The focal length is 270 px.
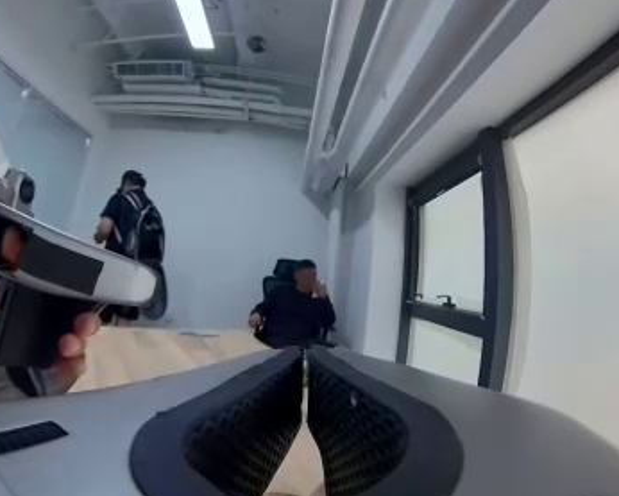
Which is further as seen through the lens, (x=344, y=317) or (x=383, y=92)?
(x=344, y=317)

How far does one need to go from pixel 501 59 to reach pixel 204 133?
3.10 metres

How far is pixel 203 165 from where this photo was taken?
2921 mm

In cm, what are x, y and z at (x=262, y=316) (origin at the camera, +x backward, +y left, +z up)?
(-212.2, 37.3, -54.5)

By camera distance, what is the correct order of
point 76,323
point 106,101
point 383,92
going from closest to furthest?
point 76,323, point 383,92, point 106,101

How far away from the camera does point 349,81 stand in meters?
2.36

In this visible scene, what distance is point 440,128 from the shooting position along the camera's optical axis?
1112 mm

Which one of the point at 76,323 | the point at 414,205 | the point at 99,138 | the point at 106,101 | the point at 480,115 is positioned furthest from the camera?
the point at 99,138

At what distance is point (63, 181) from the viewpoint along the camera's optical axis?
92.59 inches

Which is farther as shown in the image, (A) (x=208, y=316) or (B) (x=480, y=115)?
(A) (x=208, y=316)

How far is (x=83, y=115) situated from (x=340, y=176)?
3.09 metres

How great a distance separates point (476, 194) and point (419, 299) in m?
0.83

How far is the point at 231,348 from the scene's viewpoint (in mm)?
1028

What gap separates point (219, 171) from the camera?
292.6cm

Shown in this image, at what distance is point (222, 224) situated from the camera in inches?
113.07

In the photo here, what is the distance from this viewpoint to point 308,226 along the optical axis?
9.681 ft

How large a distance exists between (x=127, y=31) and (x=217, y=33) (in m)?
1.19

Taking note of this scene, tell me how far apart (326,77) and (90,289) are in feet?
4.32

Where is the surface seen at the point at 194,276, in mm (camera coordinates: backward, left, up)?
(-2802, 1246, -328)

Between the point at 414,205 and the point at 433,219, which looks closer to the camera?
the point at 433,219

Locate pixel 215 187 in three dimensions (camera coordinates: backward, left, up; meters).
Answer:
(-2.906, 1.067, 0.680)

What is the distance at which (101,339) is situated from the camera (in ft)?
2.61

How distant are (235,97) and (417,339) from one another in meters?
2.81
